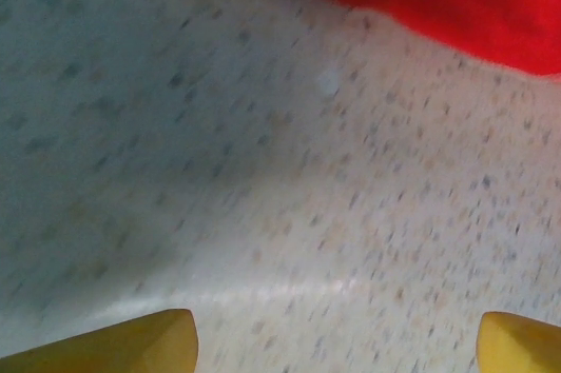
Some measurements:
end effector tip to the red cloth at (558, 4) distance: 9.6 cm
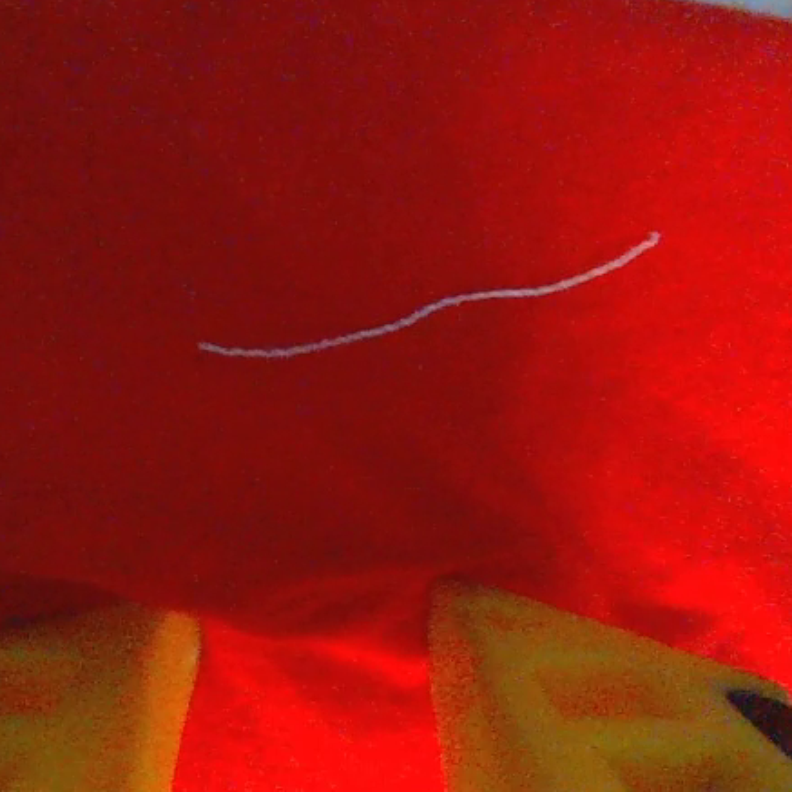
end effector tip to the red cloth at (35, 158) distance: 6.5 cm
